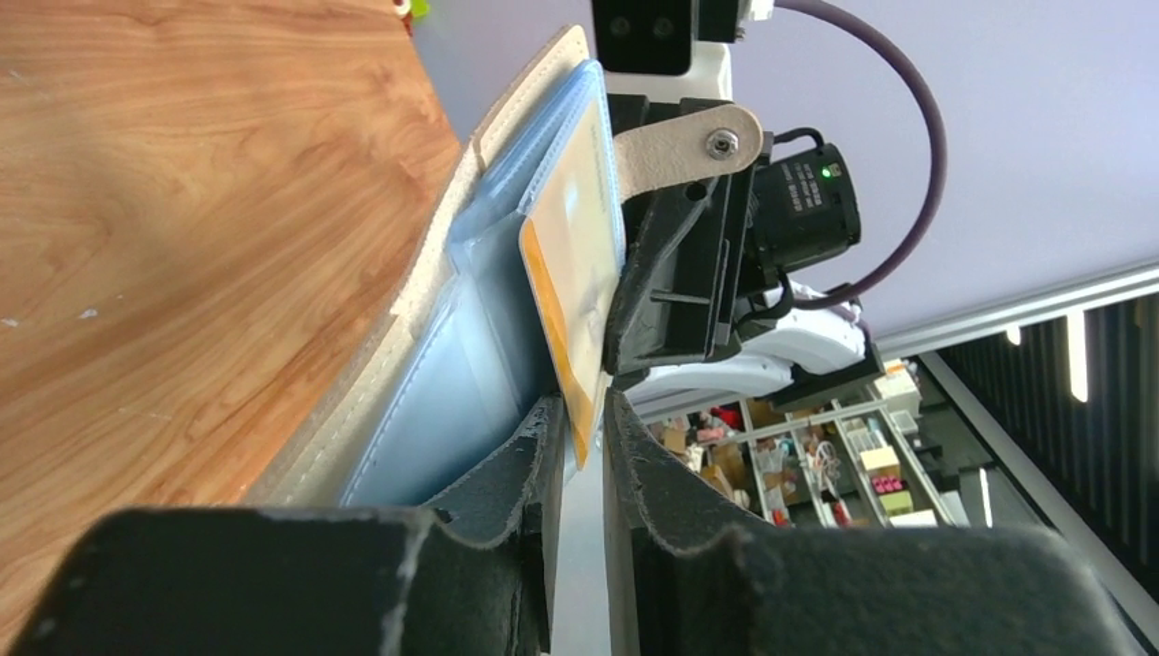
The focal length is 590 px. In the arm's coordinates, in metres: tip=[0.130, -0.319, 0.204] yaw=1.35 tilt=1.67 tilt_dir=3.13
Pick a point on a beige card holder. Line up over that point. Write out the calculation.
Beige card holder: pixel (666, 156)
Spot straight below the gripper: (59, 572)
Offset right in the picture ≈ -0.024 m, ignoring height (the point only appears right of the landing spot because of the viewpoint)
Offset up in the picture ≈ 0.069 m
Picture right, in the arm's axes = (cos(yaw), sin(yaw)) = (cos(1.35), sin(1.35)) = (0.219, 0.976)
Picture up, in the arm's axes = (-sin(yaw), cos(yaw)) = (-0.976, 0.219)
Move = offset right * picture right + offset up * picture up = -0.024 * (0.219, 0.976) + 0.069 * (-0.976, 0.219) = (-0.073, -0.008) m
Target = tip + move = (0.130, -0.319) + (-0.073, -0.008) = (0.057, -0.327) m
Length of the move = sqrt((-0.073)^2 + (-0.008)^2) = 0.073 m
Lined up already (within 0.02 m)? 0.073 >= 0.02, so no
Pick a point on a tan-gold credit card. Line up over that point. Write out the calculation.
Tan-gold credit card: pixel (569, 246)
Spot straight below the gripper: (59, 572)
Offset right in the picture ≈ -0.039 m, ignoring height (the point only appears right of the landing spot because of the viewpoint)
Offset up in the picture ≈ 0.006 m
Picture right, in the arm's axes = (cos(yaw), sin(yaw)) = (cos(1.35), sin(1.35)) = (0.219, 0.976)
Picture up, in the arm's axes = (-sin(yaw), cos(yaw)) = (-0.976, 0.219)
Move = offset right * picture right + offset up * picture up = -0.039 * (0.219, 0.976) + 0.006 * (-0.976, 0.219) = (-0.014, -0.037) m
Target = tip + move = (0.130, -0.319) + (-0.014, -0.037) = (0.116, -0.356) m
Length of the move = sqrt((-0.014)^2 + (-0.037)^2) = 0.040 m
Lined up already (within 0.02 m)? 0.040 >= 0.02, so no
